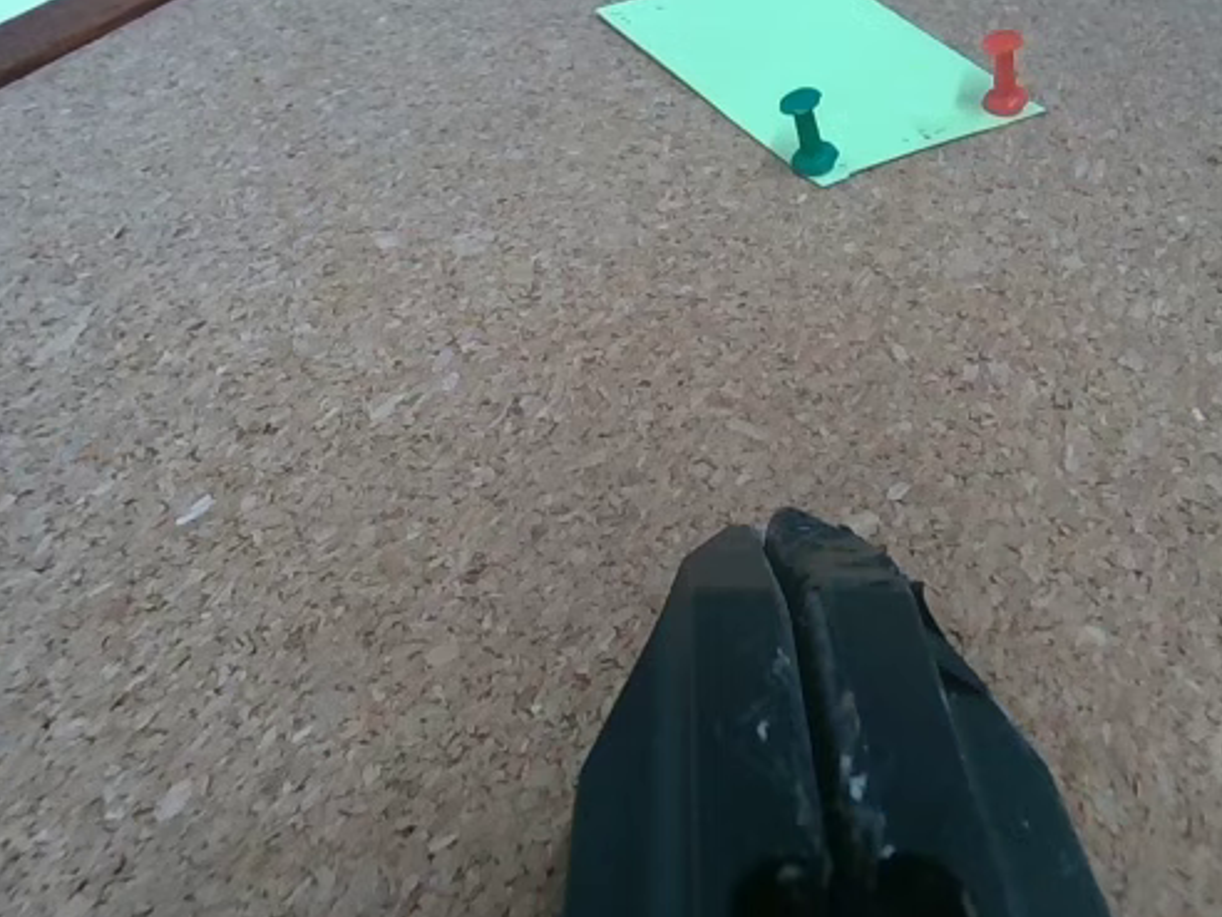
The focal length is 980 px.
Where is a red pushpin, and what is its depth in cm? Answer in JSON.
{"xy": [1004, 70], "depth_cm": 17.0}
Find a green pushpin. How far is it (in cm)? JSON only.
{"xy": [808, 132], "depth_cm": 15.7}
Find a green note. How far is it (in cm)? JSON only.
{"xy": [801, 55], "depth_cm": 18.5}
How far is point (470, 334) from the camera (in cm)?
13.3
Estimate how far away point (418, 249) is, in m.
0.146
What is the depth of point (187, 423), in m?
0.123
